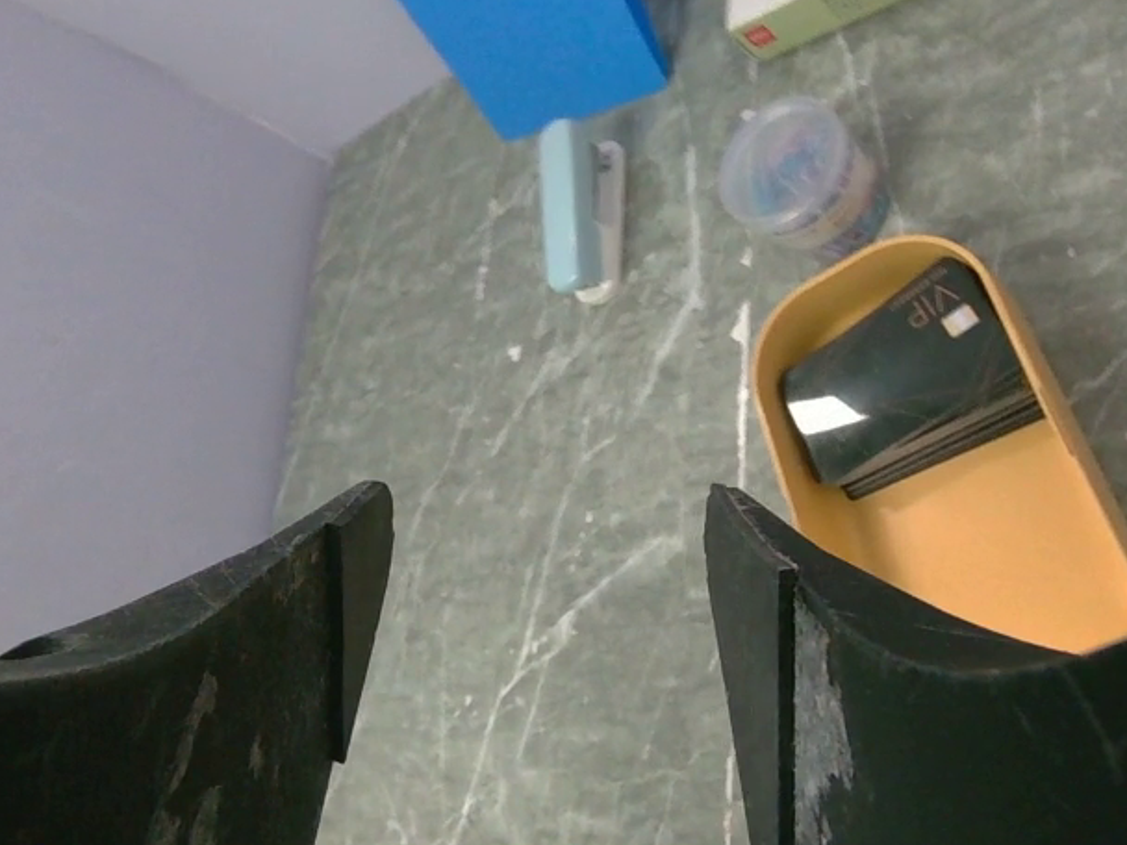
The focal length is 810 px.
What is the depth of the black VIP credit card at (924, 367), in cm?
30.3
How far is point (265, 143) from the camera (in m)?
0.812
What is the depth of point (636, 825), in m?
0.389
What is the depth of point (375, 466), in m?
0.634
